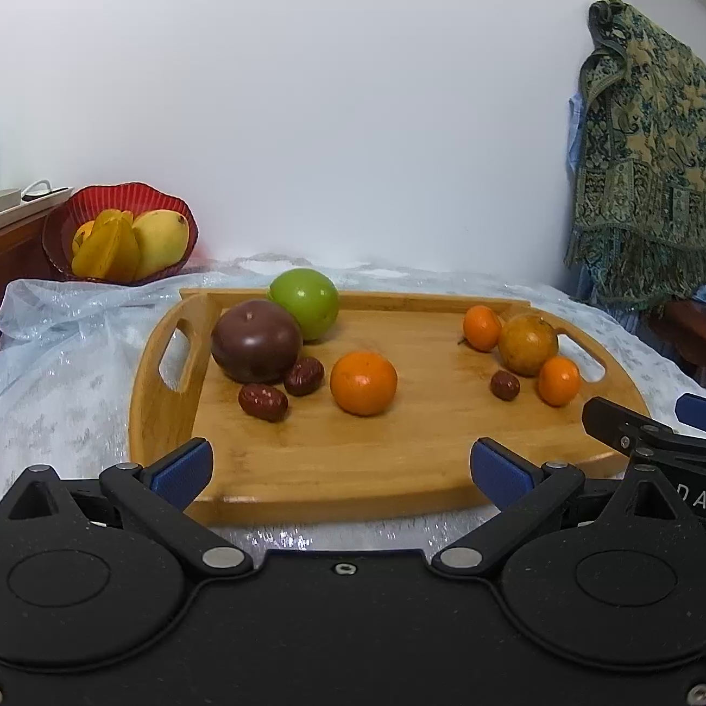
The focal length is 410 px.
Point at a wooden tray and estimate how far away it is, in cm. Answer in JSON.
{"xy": [323, 464], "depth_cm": 21.7}
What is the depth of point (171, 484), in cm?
10.5
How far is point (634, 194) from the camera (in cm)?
56.2
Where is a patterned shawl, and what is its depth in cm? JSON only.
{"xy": [659, 160], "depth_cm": 57.8}
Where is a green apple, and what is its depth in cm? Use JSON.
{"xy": [306, 292], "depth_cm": 31.2}
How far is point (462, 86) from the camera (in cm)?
58.2
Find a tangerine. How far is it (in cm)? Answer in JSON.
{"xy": [363, 380], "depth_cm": 24.5}
